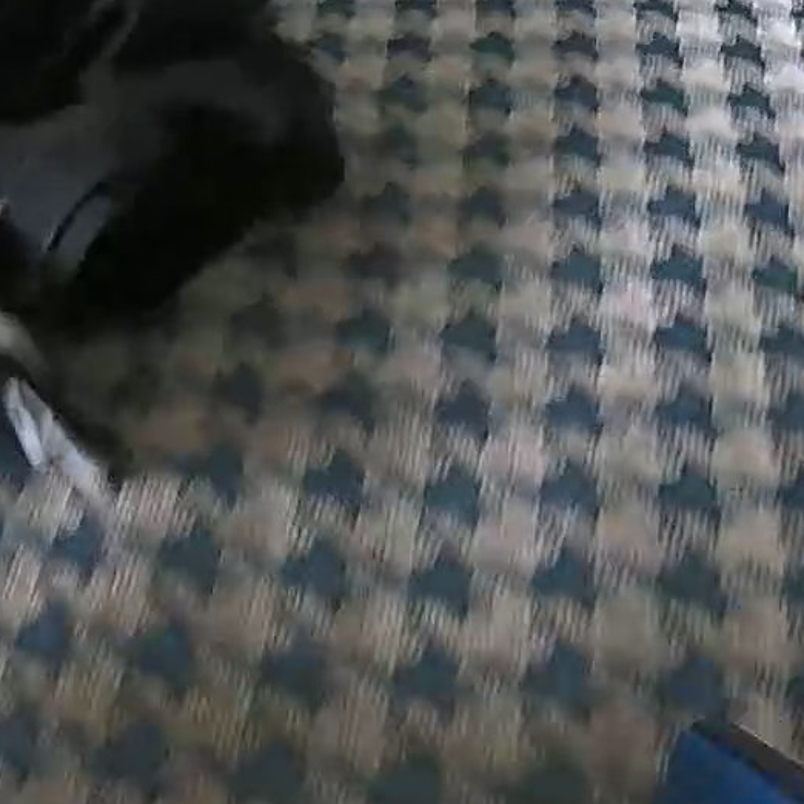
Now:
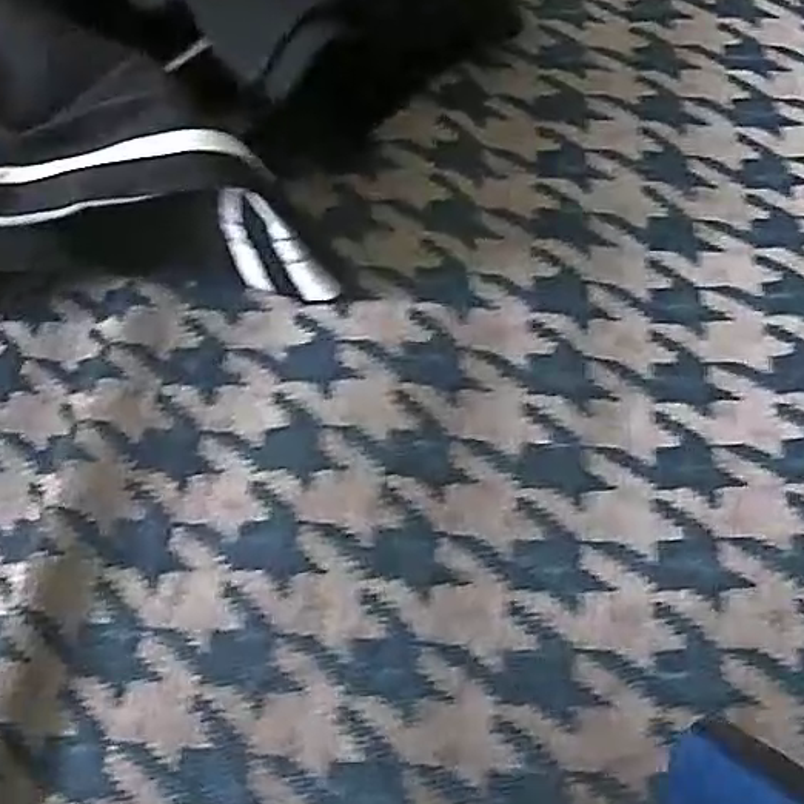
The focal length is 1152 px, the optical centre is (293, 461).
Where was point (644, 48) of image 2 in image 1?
[473, 195]
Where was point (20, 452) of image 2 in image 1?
out of view
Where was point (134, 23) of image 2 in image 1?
out of view
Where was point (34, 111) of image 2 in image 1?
out of view
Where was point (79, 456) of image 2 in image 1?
out of view
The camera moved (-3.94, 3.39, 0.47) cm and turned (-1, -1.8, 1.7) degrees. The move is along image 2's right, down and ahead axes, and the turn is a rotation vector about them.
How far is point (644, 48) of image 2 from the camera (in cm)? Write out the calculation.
In image 1: (473, 195)
Lens distortion: too large to triangulate
Depth by eye ~ 27.9 cm
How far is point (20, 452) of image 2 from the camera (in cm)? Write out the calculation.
In image 1: out of view, so can't triangulate
Depth by eye ~ 22.9 cm
